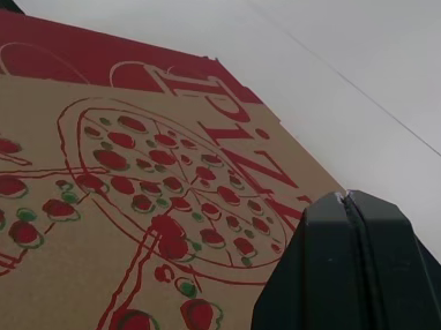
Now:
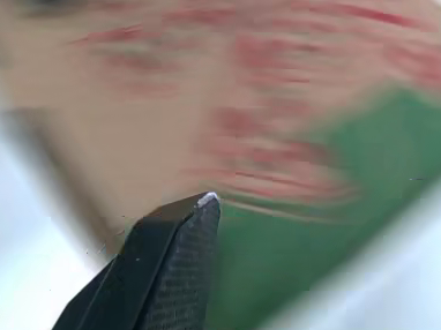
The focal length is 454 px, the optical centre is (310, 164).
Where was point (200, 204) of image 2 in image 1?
on the gripper
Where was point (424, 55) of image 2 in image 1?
hidden
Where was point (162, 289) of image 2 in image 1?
on the gripper
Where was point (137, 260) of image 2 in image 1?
on the gripper
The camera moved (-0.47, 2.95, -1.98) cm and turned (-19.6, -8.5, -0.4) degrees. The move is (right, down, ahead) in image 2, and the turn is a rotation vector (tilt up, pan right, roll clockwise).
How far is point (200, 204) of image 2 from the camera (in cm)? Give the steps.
Same point in image 1: it moves with the camera, so can't triangulate
Estimated depth ≈ 8.4 cm
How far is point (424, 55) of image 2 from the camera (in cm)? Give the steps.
Same point in image 1: hidden, so can't triangulate
Estimated depth ≈ 22.4 cm
